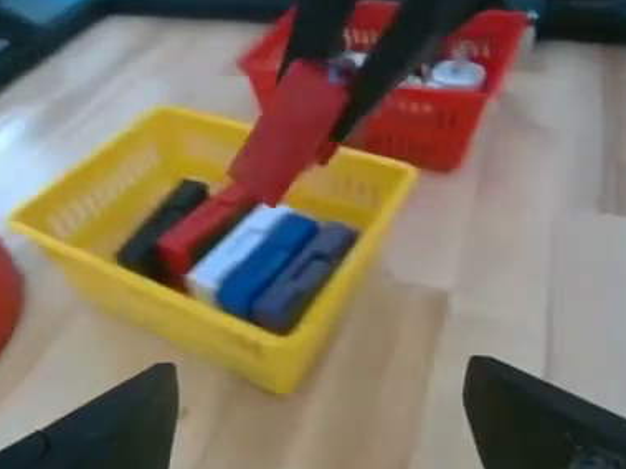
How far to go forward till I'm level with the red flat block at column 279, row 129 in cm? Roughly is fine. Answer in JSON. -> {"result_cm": 5}
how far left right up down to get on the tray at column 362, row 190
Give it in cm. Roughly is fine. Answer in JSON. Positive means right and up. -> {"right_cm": 3, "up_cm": 1}
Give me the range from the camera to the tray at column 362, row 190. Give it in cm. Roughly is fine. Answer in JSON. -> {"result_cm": 25}
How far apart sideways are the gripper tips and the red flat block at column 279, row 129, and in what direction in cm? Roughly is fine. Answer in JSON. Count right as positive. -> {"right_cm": -1}
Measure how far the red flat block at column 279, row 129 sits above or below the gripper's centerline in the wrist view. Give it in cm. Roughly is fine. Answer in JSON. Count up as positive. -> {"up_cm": 5}
